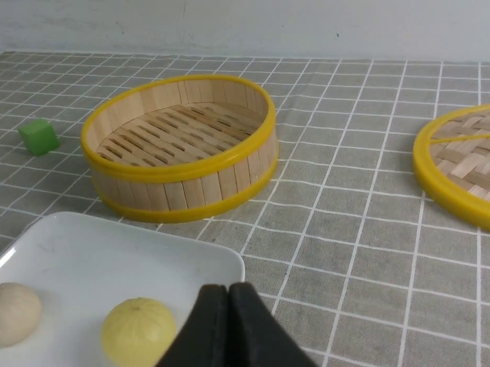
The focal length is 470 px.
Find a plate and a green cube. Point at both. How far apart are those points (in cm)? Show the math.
Plate: pixel (97, 245), depth ≈ 47.0 cm
Green cube: pixel (39, 136), depth ≈ 63.1 cm
Gap across the image ≈ 17.2 cm
Depth gap = 63.1 − 47.0 = 16.1 cm
Total distance = √(gap across the image² + depth gap²) = √(17.2² + 16.1²) = 23.6 cm
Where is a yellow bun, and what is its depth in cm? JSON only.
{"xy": [138, 331], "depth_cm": 33.6}
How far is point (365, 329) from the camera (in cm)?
35.7
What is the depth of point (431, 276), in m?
0.389
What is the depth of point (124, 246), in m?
0.461
